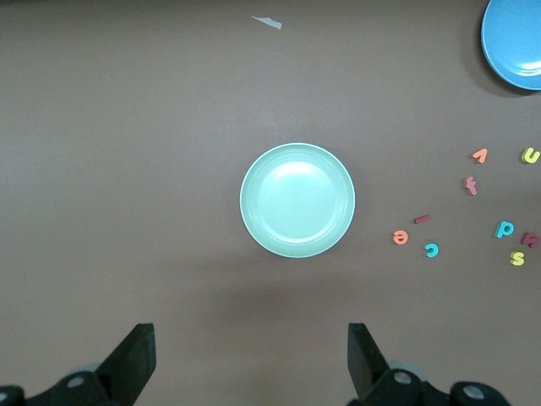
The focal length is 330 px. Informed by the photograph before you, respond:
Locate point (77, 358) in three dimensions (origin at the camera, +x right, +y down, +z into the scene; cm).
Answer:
(-37.0, 28.6, 61.3)

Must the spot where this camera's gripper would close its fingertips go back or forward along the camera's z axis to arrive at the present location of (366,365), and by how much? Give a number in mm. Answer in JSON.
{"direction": "back", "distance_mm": 45}

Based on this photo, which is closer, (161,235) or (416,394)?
(416,394)

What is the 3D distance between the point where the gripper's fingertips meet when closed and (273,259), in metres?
0.432

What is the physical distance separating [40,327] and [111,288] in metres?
0.156

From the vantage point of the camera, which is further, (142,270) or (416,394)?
(142,270)

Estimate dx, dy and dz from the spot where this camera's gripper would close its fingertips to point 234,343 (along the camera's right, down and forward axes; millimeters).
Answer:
(-62, 193, 445)

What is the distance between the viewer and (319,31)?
0.561m

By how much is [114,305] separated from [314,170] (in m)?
0.443

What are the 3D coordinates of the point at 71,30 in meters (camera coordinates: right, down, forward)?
(-0.350, -0.306, 0.563)

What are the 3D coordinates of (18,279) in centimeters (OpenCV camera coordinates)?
(-47.2, 13.5, 60.1)

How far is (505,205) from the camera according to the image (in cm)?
58.4

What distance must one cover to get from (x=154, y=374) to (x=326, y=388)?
32.7 centimetres

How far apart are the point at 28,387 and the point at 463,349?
2.703 feet

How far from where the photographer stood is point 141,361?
0.136 meters

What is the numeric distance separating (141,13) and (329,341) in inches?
26.46

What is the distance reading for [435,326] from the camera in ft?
1.981

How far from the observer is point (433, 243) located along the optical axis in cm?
59.1

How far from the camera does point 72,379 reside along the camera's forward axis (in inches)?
4.05

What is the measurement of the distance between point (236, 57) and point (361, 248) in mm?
402

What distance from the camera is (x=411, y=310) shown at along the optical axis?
60.2cm

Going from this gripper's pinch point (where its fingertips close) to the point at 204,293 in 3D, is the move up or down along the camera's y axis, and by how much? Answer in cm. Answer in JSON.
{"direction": "down", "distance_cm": 9.8}

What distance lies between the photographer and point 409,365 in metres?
0.610

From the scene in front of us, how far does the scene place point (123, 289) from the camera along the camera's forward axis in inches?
23.68

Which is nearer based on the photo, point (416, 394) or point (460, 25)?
point (416, 394)
